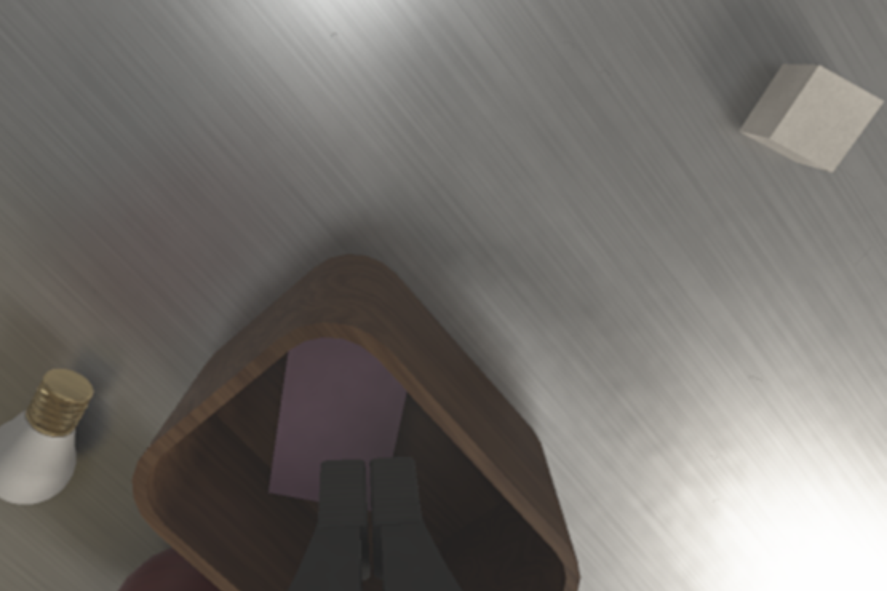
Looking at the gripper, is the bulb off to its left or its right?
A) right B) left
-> B
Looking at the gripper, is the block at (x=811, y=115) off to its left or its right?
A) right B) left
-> A
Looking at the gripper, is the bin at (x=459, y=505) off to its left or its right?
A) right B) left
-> A
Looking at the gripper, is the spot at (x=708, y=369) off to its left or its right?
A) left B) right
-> B
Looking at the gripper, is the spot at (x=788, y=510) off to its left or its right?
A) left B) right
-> B
